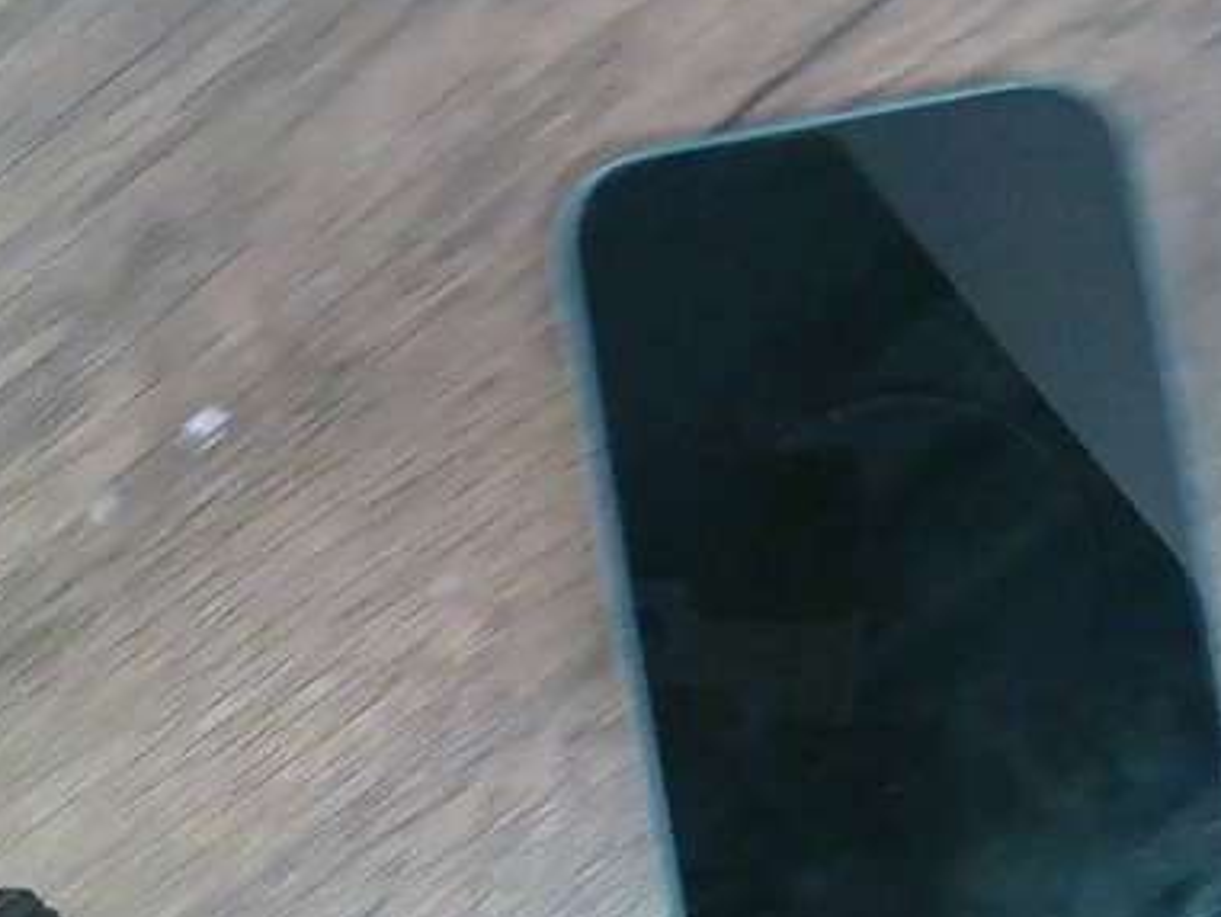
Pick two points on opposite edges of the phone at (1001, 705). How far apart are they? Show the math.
Real size: about 7.2 cm
Endpoints: (649, 766), (1217, 669)
Apparent size = sqrt((1217 - 649)^2 + (766 - 669)^2) = 576 px
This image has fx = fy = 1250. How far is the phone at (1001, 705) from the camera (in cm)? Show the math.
Depth = focal length * real size / apparent size = 1250 * 7.2 / 576 = 15.6 cm
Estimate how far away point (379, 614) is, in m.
0.165
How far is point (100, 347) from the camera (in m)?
0.168
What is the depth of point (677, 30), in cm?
16.0
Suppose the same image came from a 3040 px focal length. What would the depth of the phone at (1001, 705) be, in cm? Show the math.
Depth = focal length * real size / apparent size = 3040 * 7.2 / 576 = 38.0 cm
